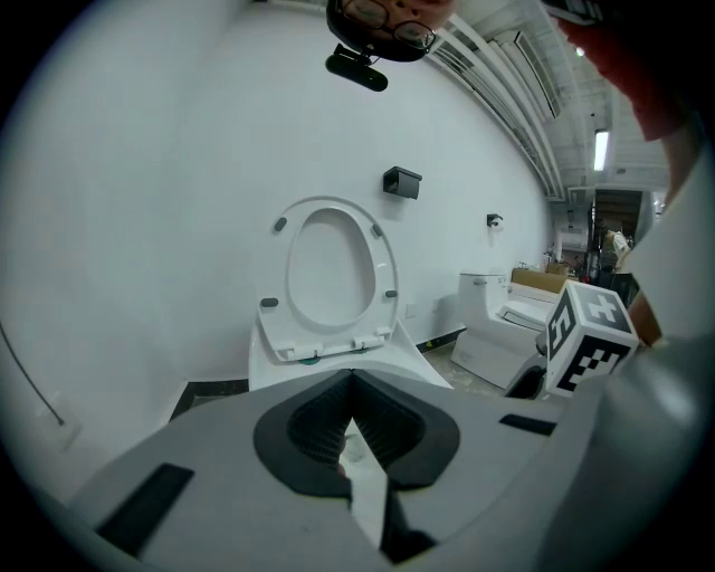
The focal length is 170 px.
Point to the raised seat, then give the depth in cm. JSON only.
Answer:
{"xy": [380, 263], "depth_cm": 47.1}

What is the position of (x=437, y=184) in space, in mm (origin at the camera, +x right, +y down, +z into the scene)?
(526, -658, 927)

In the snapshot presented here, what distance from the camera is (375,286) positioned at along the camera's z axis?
0.454 m

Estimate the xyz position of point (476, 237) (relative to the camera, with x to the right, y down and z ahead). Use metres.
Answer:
(1.000, -0.411, 1.193)

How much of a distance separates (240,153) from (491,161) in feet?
6.753

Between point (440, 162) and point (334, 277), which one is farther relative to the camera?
point (440, 162)

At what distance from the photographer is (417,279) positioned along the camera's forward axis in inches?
38.84

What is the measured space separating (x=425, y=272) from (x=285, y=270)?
86.7 centimetres

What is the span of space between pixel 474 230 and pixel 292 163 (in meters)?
1.355

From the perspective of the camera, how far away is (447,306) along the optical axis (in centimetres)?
116.7

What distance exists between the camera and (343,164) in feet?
2.237

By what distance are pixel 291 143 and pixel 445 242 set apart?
104.7 centimetres

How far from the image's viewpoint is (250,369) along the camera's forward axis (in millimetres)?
291

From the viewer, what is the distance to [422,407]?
61 millimetres

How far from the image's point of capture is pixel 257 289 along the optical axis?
34.4cm

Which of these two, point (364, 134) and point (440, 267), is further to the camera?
point (440, 267)

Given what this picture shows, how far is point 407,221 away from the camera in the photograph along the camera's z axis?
87.9 centimetres

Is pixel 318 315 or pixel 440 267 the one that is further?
pixel 440 267
